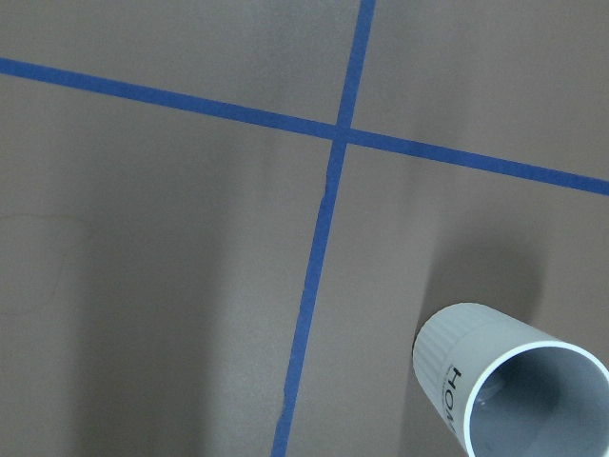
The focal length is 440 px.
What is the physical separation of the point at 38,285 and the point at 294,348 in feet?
0.58

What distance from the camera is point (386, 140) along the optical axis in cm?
29.8

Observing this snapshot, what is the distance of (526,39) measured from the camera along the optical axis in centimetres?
29.8

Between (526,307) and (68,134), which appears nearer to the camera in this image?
(68,134)

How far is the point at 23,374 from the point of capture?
0.968 ft

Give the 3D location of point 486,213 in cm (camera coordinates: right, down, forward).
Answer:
(12.6, -0.9, 30.6)

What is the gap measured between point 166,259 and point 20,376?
12.6 centimetres

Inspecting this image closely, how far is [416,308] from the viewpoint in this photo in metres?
0.31

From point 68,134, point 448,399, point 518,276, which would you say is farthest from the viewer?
point 518,276

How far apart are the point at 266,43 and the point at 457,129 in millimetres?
140

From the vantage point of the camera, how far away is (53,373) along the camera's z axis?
0.972ft

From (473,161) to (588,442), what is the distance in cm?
17.8

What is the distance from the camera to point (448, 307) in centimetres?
30.5

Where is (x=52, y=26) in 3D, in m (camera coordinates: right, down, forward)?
(-0.162, -0.129, 0.280)

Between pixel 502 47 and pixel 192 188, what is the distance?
0.23 m

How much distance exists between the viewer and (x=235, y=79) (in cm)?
29.0

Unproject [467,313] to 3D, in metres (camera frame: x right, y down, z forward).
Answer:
(0.103, 0.055, 0.280)

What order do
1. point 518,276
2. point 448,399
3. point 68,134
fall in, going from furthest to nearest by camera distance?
point 518,276, point 68,134, point 448,399

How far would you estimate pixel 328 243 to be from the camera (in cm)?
30.1

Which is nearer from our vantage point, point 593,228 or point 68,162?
point 68,162

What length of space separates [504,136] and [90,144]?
278 mm

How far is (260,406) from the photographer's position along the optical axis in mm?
306

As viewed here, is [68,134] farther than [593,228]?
No
